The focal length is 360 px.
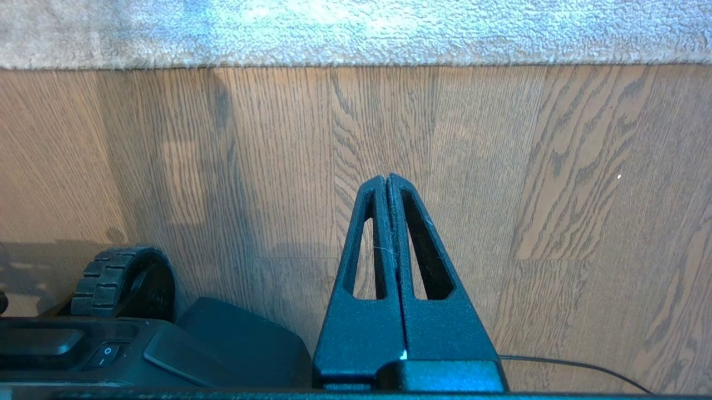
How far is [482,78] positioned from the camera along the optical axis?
413mm

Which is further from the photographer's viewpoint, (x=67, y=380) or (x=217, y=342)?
(x=217, y=342)

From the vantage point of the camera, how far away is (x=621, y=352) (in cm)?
59.3

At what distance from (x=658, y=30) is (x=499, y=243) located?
30.0cm

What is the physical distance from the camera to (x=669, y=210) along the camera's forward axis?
0.485 meters

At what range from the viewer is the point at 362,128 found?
0.443 m

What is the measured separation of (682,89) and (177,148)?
62.2 cm

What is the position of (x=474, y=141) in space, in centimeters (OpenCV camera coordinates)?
(14.5, -7.7, 44.4)

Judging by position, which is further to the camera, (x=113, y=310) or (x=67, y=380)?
(x=113, y=310)

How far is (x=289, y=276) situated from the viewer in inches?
21.40

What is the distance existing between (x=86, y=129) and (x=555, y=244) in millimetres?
649

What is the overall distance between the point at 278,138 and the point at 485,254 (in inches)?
12.93

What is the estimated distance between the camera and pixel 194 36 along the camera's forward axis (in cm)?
39.7

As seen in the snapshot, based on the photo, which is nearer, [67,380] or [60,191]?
[67,380]

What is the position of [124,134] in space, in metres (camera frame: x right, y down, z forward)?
(-0.300, -0.089, 0.458)

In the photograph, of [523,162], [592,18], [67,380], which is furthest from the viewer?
[523,162]

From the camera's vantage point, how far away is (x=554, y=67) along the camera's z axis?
0.406 meters

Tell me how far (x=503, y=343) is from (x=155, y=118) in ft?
2.013

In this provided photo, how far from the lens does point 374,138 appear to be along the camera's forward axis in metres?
0.448

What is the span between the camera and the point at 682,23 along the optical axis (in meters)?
0.381

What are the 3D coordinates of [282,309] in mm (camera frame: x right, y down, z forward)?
(-120, 170, 572)

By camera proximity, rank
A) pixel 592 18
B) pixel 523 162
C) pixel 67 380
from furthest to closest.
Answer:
pixel 523 162, pixel 592 18, pixel 67 380

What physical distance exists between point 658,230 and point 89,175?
0.792 metres
